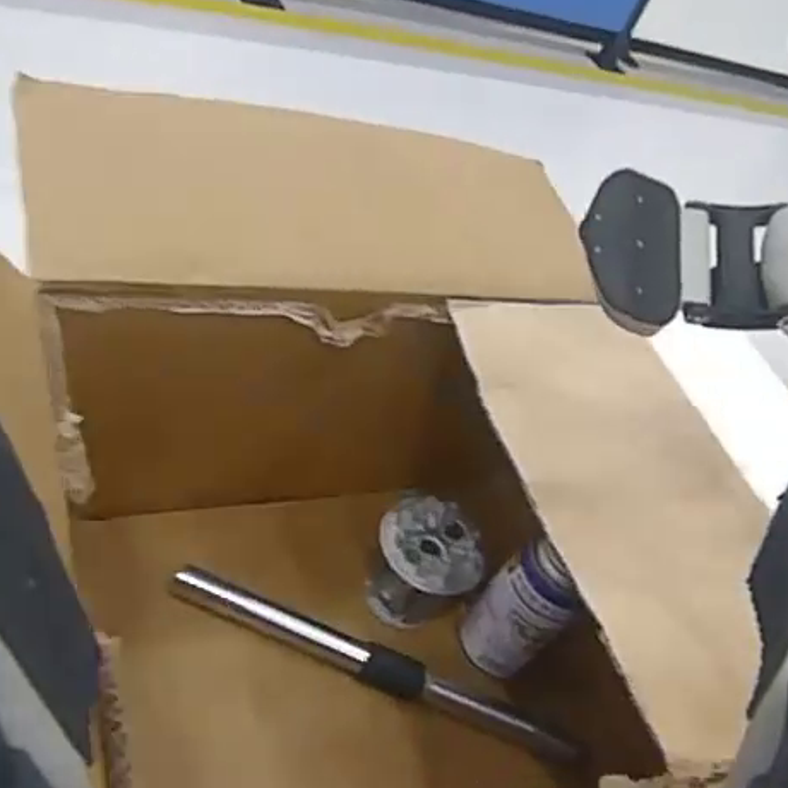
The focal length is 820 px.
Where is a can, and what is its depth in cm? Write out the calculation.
Location: (526, 603)
Opposite edges: (492, 582), (549, 643)
Size in the image = √((549 - 492)² + (643 - 582)²) = 83 px
Actual size ≈ 4.1 cm
Depth = focal length × actual size / size in the image = 820 × 4.1 / 83 = 40.5 cm
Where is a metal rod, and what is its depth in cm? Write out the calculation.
Location: (382, 667)
Opposite edges: (173, 577), (581, 752)
Size in the image = √((581 - 173)² + (752 - 577)²) = 444 px
Actual size ≈ 22.8 cm
Depth = focal length × actual size / size in the image = 820 × 22.8 / 444 = 42.1 cm
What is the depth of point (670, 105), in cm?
311.9
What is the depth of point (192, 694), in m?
0.38
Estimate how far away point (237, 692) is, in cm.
39.2
